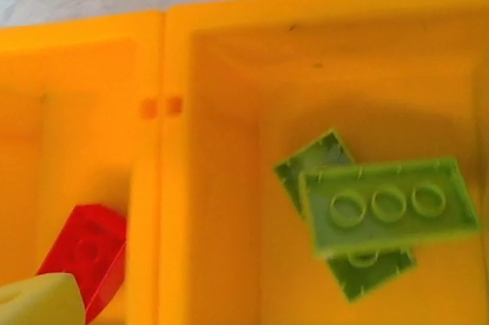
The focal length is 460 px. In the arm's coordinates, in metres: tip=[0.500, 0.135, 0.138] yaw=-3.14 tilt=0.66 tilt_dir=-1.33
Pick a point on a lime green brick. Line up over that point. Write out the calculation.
Lime green brick: at (387, 206)
Going straight down, the gripper lands at: (339, 258)
Gap right in the picture: about 0.017 m
Gap up in the picture: about 0.017 m
Picture right, in the arm's axes = (cos(yaw), sin(yaw)) = (cos(-3.14), sin(-3.14)) = (-1.000, -0.002)
Picture up, in the arm's axes = (-sin(yaw), cos(yaw)) = (0.002, -1.000)
Move = gap right * picture right + gap up * picture up = 0.017 * (-1.000, -0.002) + 0.017 * (0.002, -1.000) = (-0.017, -0.017) m
New position = tip + move = (0.500, 0.135) + (-0.017, -0.017) = (0.483, 0.118) m
Distance to move = sqrt((-0.017)^2 + (-0.017)^2) = 0.024 m
Lined up already (within 0.02 m)? 0.024 >= 0.02, so no
